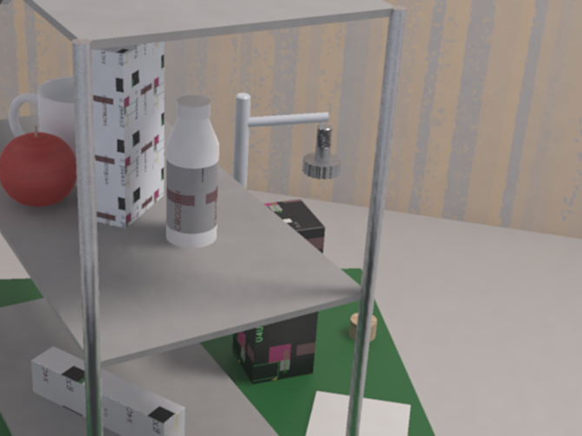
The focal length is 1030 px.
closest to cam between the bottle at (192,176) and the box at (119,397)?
the bottle
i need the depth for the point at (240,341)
around 1234 mm
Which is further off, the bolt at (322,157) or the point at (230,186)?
the bolt at (322,157)
